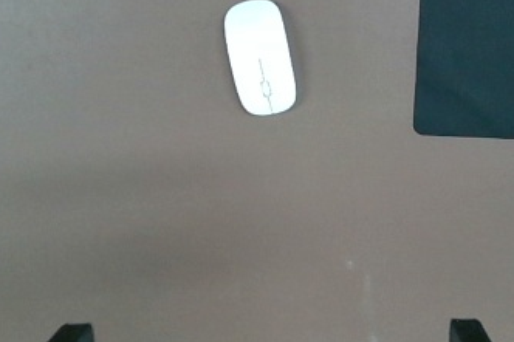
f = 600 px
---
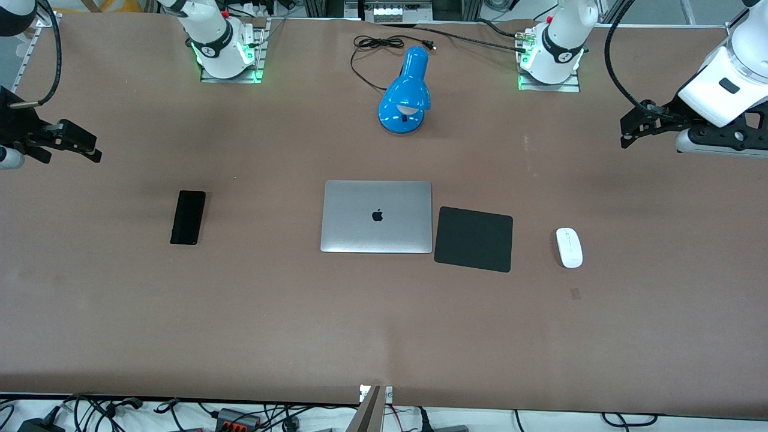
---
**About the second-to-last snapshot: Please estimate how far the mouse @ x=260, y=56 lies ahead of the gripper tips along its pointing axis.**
42.4 cm

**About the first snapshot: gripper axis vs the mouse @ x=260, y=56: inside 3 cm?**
no

